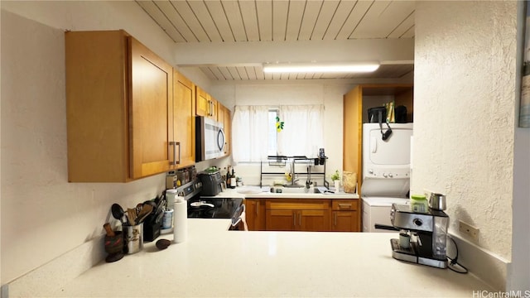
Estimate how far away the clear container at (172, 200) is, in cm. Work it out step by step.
Opposite edges: (171, 188), (171, 209)
Actual span ≈ 16.4 cm
Span in pixels = 209 − 188 = 21 px
Focal length ≈ 220 px
Distance = focal length × actual span ÷ span in pixels = 220 × 16.4 ÷ 21 = 171.8 cm
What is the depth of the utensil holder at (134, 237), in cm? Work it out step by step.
Opposite edges: (133, 225), (133, 253)
Actual span ≈ 16.6 cm
Span in pixels = 253 − 225 = 28 px
Distance = focal length × actual span ÷ span in pixels = 220 × 16.6 ÷ 28 = 130.4 cm
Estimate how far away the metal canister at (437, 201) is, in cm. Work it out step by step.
Opposite edges: (437, 192), (437, 210)
Actual span ≈ 9.5 cm
Span in pixels = 210 − 192 = 18 px
Distance = focal length × actual span ÷ span in pixels = 220 × 9.5 ÷ 18 = 116.1 cm
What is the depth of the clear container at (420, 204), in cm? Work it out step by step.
Opposite edges: (409, 203), (428, 203)
Actual span ≈ 10.1 cm
Span in pixels = 428 − 409 = 19 px
Distance = focal length × actual span ÷ span in pixels = 220 × 10.1 ÷ 19 = 116.9 cm
